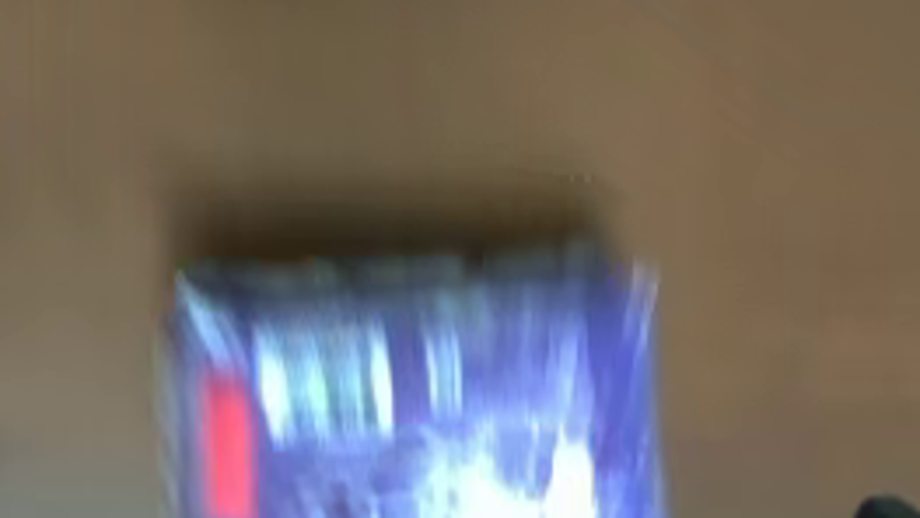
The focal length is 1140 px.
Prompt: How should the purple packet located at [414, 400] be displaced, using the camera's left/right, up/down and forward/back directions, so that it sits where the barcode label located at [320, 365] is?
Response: left by 2.4 centimeters, then up by 0.9 centimeters, then back by 0.1 centimeters

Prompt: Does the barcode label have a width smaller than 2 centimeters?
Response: no

